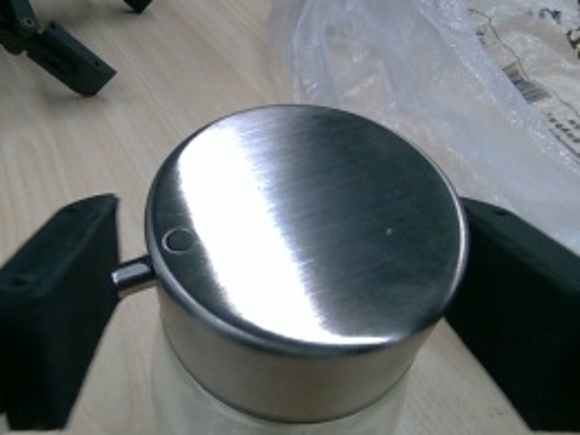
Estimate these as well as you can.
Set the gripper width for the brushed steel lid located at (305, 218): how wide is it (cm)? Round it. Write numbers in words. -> Four centimetres.
